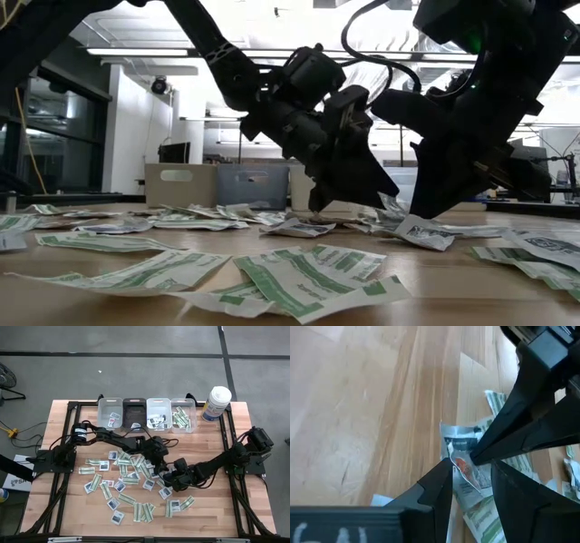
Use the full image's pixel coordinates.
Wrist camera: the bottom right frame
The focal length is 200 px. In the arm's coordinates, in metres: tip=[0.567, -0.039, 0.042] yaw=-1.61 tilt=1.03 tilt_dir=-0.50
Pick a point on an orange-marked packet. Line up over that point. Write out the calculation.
Orange-marked packet: pixel (464, 470)
Spot straight below the gripper: (455, 478)
Gap right in the picture ~ 0.008 m
Gap up in the picture ~ 0.007 m
Picture right, in the arm's axes = (cos(yaw), sin(yaw)) = (cos(-1.61), sin(-1.61)) = (-0.039, -0.999)
Picture up, in the arm's axes = (-sin(yaw), cos(yaw)) = (0.999, -0.039)
Move = gap right * picture right + gap up * picture up = 0.008 * (-0.039, -0.999) + 0.007 * (0.999, -0.039) = (0.007, -0.008) m
New position = tip + move = (0.567, -0.039) + (0.007, -0.008) = (0.574, -0.047) m
Length of the move = sqrt(0.007**2 + (-0.008)**2) = 0.011 m
Lined up already (within 0.02 m)? 0.011 < 0.02, so yes
